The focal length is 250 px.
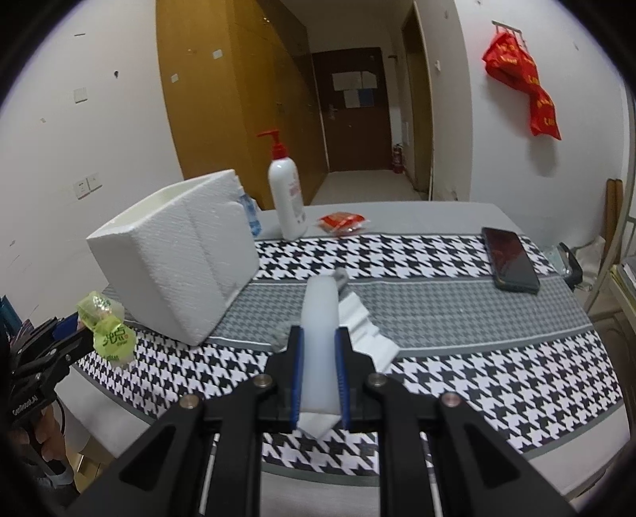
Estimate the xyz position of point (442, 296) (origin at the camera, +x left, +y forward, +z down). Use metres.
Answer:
(-0.153, 0.273, 0.032)

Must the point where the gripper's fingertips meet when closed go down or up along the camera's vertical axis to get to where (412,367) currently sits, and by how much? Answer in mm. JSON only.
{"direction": "down", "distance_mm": 56}

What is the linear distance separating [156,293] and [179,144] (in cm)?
164.5

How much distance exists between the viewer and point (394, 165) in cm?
331.7

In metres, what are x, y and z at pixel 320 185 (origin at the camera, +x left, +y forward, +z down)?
(-0.028, 3.225, -1.168)

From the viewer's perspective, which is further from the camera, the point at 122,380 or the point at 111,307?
the point at 122,380

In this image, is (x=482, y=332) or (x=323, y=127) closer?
(x=482, y=332)

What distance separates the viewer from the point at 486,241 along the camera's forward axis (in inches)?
13.09

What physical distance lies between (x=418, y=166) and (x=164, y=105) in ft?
8.49

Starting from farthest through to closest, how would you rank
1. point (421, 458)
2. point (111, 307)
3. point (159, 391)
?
point (159, 391), point (111, 307), point (421, 458)

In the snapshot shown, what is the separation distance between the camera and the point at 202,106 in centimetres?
115.7

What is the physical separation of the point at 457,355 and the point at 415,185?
2.86m

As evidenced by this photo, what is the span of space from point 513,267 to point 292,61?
9.395 feet

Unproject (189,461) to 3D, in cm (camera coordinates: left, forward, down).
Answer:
(3.5, 4.4, 5.2)

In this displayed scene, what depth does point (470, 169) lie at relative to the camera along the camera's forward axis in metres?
1.06

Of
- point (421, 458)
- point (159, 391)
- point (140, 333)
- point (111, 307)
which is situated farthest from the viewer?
point (140, 333)

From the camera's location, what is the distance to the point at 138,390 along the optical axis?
8.26 inches

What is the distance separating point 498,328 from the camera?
21.5 cm

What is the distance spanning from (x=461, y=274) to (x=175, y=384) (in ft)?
1.28

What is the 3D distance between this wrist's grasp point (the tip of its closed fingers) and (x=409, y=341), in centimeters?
14.3

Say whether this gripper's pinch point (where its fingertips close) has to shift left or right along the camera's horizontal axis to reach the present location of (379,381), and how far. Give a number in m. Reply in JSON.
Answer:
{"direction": "right", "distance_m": 0.020}

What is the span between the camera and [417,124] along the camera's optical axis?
2164mm

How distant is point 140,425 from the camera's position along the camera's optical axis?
0.559 feet

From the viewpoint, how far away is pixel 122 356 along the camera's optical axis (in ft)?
0.37

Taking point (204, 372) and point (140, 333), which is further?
point (140, 333)

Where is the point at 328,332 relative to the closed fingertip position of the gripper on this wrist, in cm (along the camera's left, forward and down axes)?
(-0.4, -0.7, -0.5)

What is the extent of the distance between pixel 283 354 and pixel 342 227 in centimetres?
34.3
